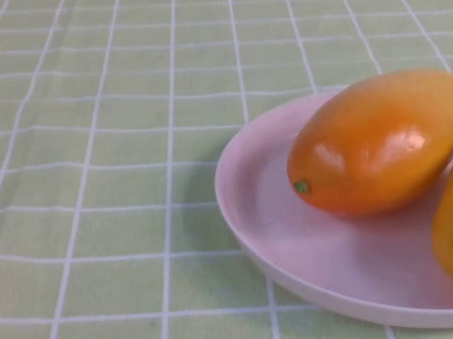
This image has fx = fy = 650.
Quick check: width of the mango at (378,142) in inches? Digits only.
2.5
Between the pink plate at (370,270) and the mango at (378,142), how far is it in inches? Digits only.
2.3
